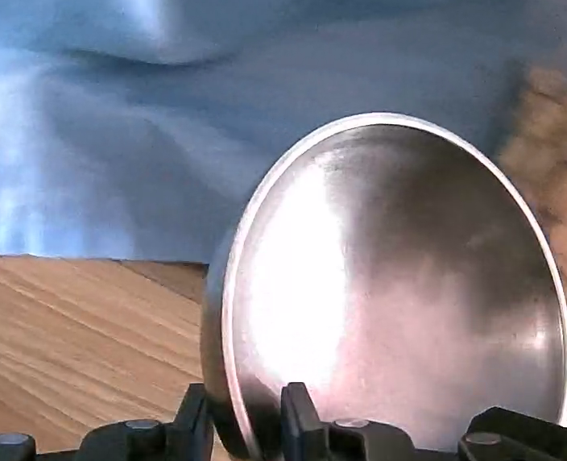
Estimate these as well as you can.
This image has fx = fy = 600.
What's the range from the camera to point (x=464, y=128), in cm?

35.1 centimeters.

What's the camera depth reading for point (x=165, y=117), in cm?

30.3 centimeters.

Less than 25 centimeters between the lens and point (x=518, y=228)? True or false?

True.

For the log: distance between point (x=362, y=189) and point (x=107, y=301), in cm?

15.8 centimeters.

From where this photo was taken, how far away is point (x=560, y=82), in cm?

30.6 centimeters.

Range to point (x=362, y=189), in cm?

17.9 centimeters.

Please report the distance between the lens and point (x=487, y=309). Give it in cm.

19.4 centimeters.

For this image, determine the depth of point (x=107, y=301). Give it in cm.

28.4 centimeters.

